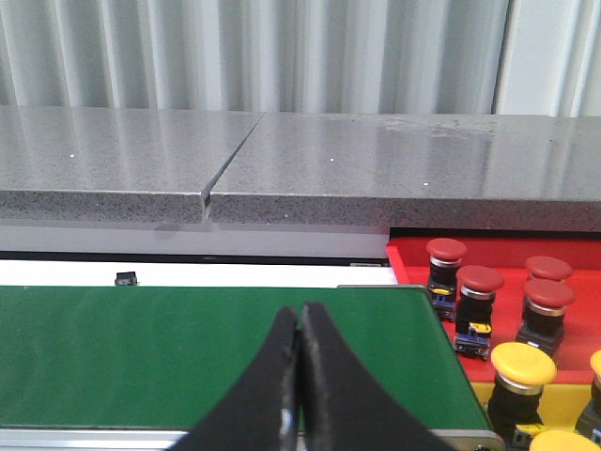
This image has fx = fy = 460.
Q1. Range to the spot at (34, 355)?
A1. 30.9 cm from the camera.

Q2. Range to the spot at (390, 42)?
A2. 105.8 cm from the camera.

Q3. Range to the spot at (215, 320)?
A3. 34.7 cm from the camera.

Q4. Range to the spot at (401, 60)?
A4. 109.1 cm from the camera.

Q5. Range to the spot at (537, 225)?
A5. 53.5 cm from the camera.

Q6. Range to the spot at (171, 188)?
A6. 54.8 cm from the camera.

